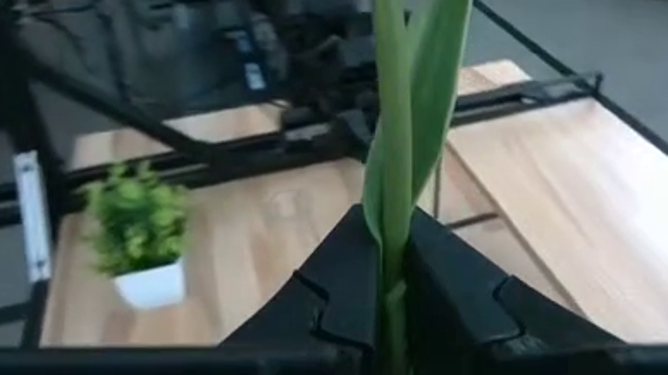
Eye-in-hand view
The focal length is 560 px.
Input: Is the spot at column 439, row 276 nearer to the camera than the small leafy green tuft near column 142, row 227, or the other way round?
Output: The spot at column 439, row 276 is closer.
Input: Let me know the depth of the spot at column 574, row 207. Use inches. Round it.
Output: That's 20 inches.
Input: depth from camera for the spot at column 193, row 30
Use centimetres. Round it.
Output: Close to 267 centimetres.
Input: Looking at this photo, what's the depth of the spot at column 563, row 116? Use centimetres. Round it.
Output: Looks like 62 centimetres.
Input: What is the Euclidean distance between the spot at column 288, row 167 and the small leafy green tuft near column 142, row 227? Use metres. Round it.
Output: That's roughly 0.30 metres.
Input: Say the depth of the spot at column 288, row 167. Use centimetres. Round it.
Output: I'd say 80 centimetres.
